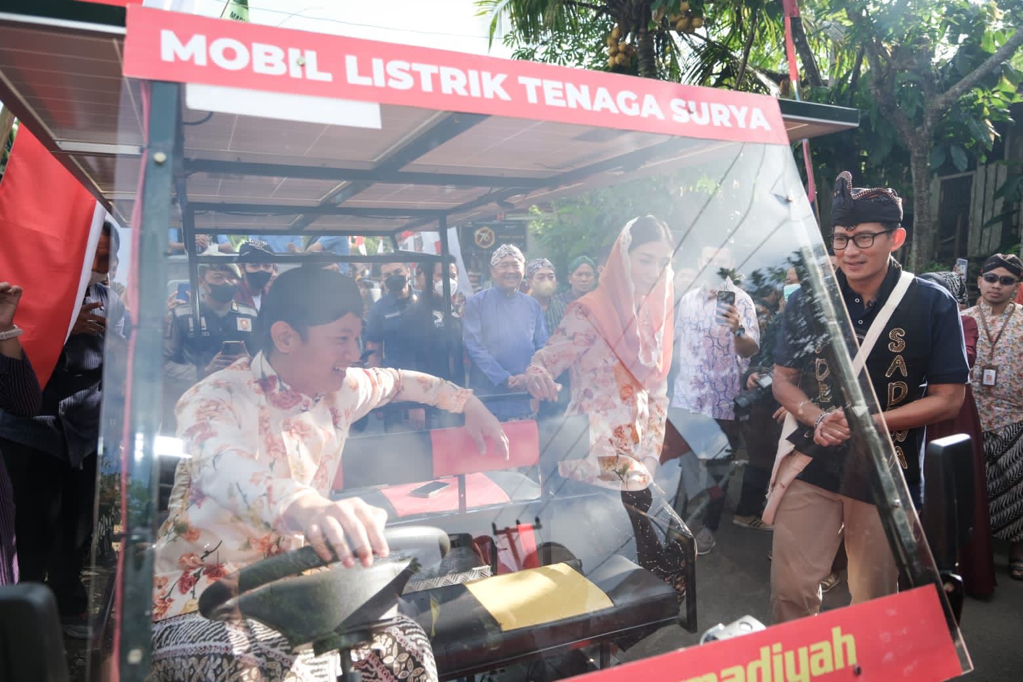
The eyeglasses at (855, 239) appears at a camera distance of 2.0 m.
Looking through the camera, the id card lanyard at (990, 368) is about 3.4 m away.
